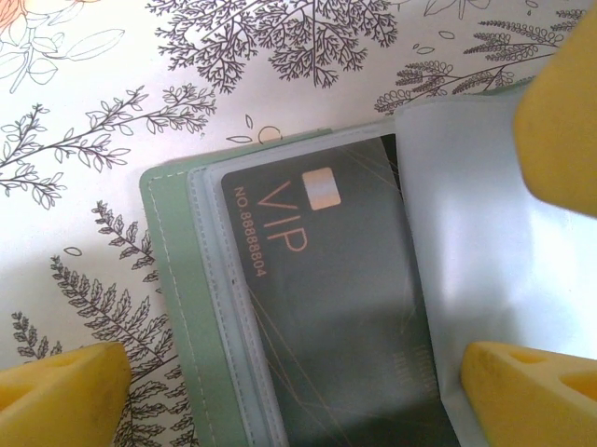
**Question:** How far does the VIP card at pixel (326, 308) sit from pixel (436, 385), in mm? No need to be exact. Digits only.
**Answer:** 34

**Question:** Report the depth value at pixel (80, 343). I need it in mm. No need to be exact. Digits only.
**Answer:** 100

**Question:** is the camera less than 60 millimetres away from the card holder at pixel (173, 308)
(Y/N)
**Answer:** N

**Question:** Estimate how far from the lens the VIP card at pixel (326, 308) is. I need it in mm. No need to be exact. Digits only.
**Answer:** 94

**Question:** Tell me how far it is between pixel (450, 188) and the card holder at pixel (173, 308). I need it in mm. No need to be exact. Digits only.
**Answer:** 80

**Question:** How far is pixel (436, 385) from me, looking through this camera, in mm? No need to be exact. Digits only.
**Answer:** 93

